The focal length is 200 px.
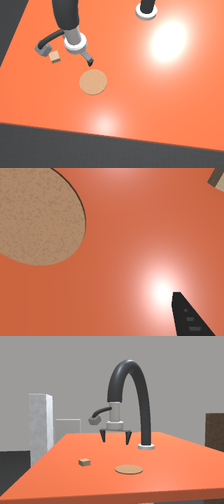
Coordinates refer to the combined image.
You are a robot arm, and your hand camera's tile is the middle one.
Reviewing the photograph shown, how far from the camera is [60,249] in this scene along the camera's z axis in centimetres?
19.5

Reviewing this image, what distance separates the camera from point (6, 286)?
23.3 centimetres

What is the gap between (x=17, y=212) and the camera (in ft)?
0.59

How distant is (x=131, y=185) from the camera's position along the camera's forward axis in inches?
6.28

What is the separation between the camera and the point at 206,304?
21.5cm

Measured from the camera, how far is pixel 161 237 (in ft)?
0.59

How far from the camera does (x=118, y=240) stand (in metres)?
0.19

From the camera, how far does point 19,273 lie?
0.22 meters
